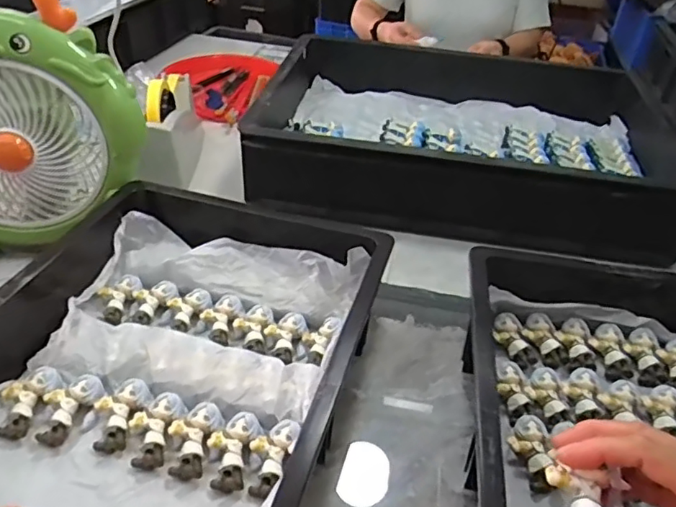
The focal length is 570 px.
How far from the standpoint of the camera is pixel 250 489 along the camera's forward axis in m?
0.445

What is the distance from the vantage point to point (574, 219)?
664 mm

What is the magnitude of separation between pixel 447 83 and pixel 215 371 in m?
0.636

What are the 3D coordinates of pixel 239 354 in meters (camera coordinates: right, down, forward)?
(-0.092, 0.094, 0.529)

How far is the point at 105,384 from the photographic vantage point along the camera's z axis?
51.2cm

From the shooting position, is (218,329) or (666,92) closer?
(218,329)

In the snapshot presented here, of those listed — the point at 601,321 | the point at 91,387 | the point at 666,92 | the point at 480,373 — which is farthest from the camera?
the point at 666,92

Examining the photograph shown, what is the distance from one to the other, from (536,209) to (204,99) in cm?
59.5

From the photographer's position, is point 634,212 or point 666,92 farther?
point 666,92

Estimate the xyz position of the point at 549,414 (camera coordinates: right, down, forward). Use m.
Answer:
(0.189, 0.144, 0.501)

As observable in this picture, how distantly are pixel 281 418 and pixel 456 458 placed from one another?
15.4 cm

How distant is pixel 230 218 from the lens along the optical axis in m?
0.671

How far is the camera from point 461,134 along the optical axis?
84.3 centimetres

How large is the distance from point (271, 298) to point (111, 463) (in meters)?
0.216

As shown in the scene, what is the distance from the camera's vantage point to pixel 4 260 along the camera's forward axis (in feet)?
2.247

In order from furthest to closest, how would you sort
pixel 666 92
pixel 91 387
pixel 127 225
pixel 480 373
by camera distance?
1. pixel 666 92
2. pixel 127 225
3. pixel 91 387
4. pixel 480 373

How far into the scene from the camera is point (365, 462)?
110.8cm

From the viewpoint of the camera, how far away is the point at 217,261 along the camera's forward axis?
614 millimetres

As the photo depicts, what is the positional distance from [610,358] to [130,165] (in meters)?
0.545

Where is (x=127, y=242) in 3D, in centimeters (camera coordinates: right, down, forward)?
(-23.4, -1.2, 63.5)

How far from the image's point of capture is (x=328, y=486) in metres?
0.463

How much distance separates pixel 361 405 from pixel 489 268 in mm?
188
